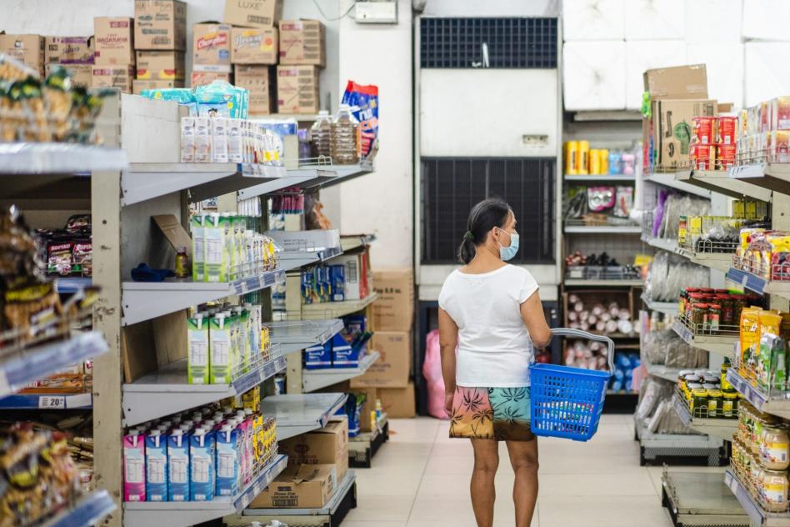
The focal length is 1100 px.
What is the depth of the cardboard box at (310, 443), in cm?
558.6
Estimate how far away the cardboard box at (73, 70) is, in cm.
897.7
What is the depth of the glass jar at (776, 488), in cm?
369.1
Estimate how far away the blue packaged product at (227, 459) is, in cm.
372.1
